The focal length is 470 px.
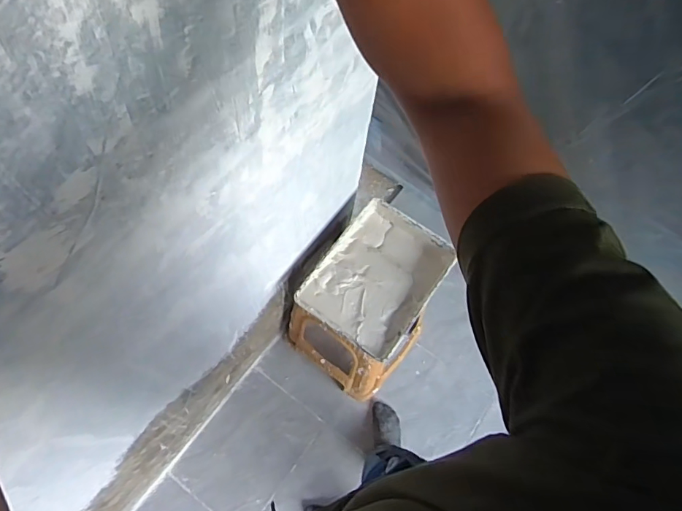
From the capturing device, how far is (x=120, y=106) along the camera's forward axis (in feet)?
1.43

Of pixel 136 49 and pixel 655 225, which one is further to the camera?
pixel 655 225

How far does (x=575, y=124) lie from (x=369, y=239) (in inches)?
21.82

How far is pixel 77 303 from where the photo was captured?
55.8 cm

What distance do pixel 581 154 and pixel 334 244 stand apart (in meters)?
0.59

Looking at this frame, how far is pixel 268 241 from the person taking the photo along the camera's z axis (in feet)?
3.15

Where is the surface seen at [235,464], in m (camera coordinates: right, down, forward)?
(-0.315, 0.625, 1.408)

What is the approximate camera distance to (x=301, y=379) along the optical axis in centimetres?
154.2

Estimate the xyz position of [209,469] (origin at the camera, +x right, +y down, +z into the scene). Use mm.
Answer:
(-392, 637, 1401)

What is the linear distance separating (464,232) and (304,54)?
0.45 m

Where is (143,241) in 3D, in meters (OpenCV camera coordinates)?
(-0.248, -0.018, 0.592)

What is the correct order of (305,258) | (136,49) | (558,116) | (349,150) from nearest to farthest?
(136,49) → (558,116) → (349,150) → (305,258)

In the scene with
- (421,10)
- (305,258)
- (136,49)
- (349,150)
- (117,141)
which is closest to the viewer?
(421,10)

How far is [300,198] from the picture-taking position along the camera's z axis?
3.088 feet

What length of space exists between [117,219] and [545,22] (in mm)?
693

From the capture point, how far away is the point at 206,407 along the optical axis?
1345 mm

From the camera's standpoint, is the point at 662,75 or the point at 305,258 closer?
the point at 662,75

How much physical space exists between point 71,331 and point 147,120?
28.9 centimetres

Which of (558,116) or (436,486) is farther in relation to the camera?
(558,116)

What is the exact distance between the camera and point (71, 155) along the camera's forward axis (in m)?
0.42

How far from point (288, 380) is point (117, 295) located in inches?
39.03

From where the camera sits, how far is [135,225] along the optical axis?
55.6 centimetres

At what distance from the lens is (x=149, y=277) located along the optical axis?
65.8cm
